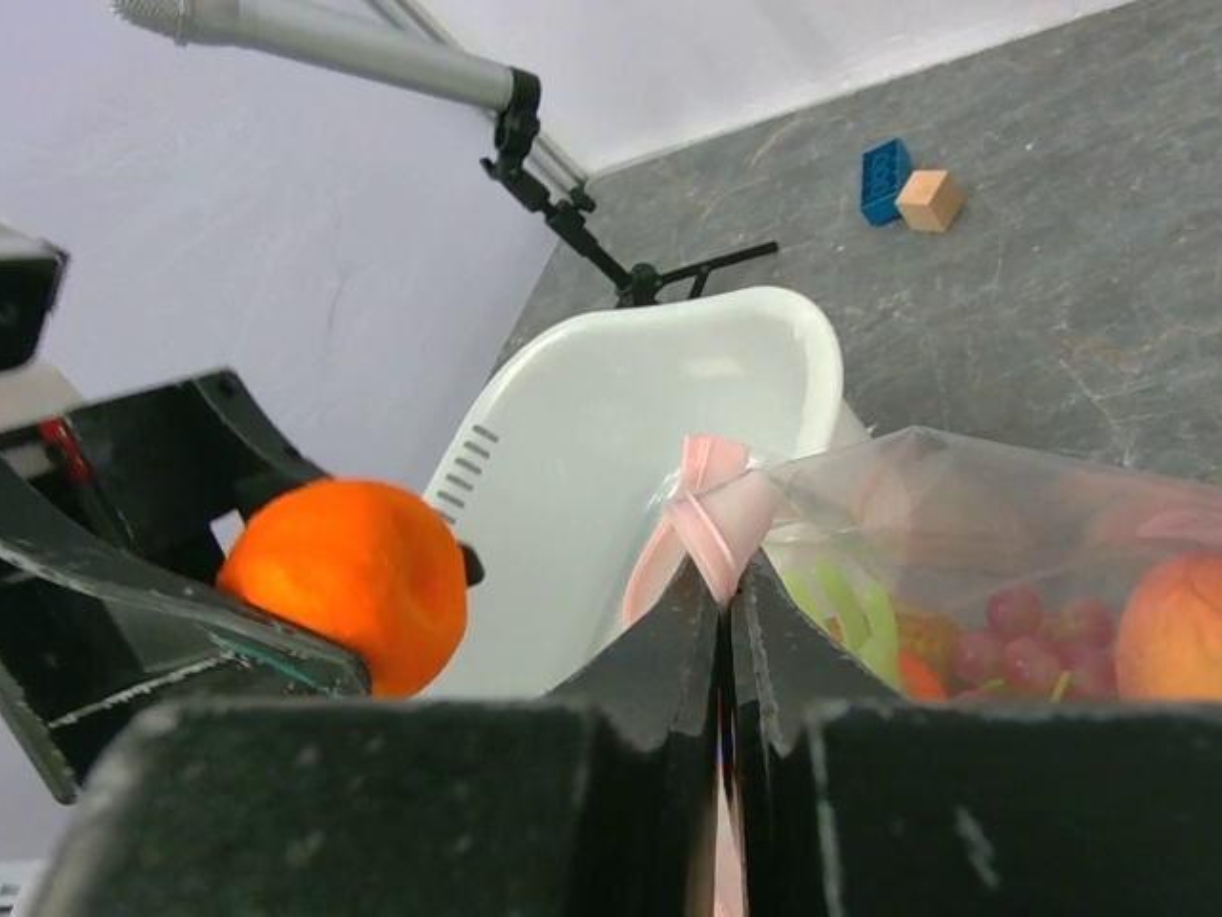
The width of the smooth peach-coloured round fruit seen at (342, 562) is 6.5cm.
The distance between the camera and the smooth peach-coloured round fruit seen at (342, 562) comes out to 22.3cm.
